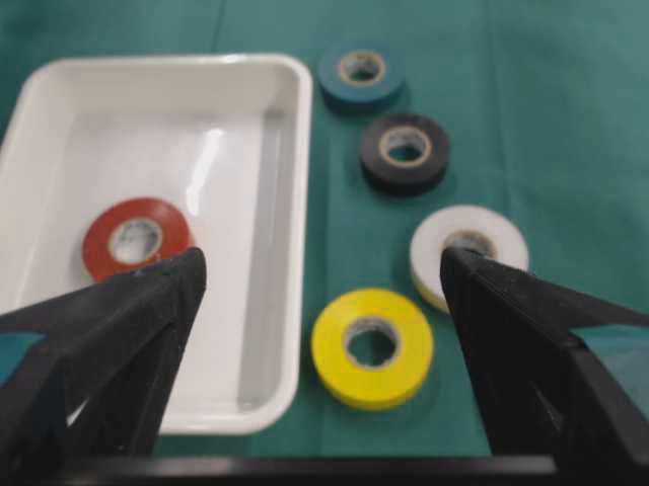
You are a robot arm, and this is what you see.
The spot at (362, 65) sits 537 mm from the camera.
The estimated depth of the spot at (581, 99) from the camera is 517 mm.
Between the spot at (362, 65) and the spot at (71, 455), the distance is 482 mm.
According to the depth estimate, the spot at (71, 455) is 95 mm from the camera.
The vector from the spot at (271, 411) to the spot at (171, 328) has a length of 225 mm.
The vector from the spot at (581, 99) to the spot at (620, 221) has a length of 117 mm.
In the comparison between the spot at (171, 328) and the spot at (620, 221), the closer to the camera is the spot at (171, 328).
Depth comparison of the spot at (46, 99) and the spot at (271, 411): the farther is the spot at (46, 99).
